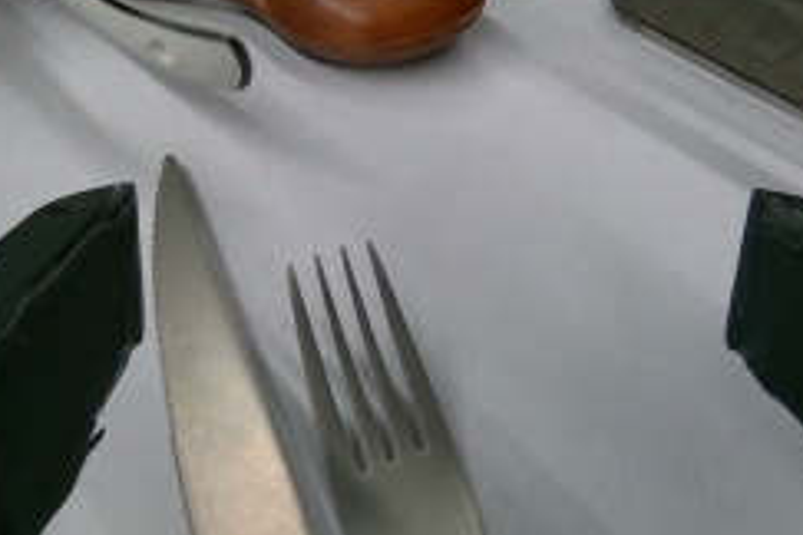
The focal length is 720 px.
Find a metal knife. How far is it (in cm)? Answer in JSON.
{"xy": [249, 520], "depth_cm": 12.7}
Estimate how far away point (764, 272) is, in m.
0.084
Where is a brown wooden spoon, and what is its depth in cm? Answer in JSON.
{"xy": [365, 14], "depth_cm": 20.1}
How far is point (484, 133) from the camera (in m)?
0.187
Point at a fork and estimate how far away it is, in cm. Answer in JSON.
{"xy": [401, 487], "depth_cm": 13.0}
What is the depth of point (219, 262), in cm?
16.6
